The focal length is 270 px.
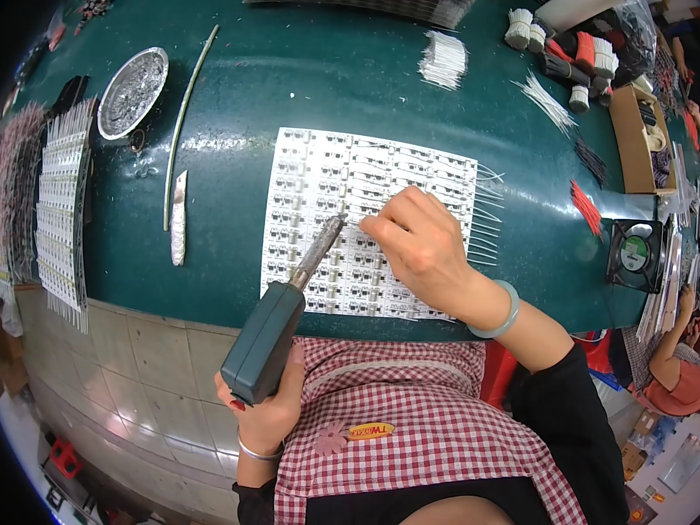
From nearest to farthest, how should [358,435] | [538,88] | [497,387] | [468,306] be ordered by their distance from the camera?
1. [358,435]
2. [468,306]
3. [538,88]
4. [497,387]

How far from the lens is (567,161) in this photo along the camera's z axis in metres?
0.29

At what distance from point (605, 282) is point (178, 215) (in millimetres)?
670

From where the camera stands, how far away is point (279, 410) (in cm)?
19.4

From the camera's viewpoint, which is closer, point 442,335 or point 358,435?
point 358,435

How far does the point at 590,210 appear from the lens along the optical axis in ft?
0.98

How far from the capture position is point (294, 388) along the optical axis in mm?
204

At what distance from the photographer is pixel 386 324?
30.5 centimetres

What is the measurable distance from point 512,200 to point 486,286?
133 mm

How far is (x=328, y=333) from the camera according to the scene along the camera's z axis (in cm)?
30.2

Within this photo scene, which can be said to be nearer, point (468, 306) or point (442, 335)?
point (468, 306)

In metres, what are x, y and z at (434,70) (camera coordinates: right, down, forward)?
(0.096, -0.237, 0.258)

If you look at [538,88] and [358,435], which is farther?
[538,88]

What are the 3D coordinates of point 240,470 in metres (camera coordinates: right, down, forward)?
(-0.160, 0.281, 0.266)

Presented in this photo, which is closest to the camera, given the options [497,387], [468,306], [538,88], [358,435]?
[358,435]

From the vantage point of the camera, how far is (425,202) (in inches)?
8.97

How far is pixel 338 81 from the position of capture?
25.9 cm

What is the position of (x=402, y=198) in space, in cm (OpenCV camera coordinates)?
(4.5, -5.6, 22.9)

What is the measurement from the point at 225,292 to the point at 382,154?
231 mm

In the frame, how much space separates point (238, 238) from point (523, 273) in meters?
0.36

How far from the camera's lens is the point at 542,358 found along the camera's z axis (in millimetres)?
249

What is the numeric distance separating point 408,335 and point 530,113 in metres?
0.36

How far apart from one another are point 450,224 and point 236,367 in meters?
0.20
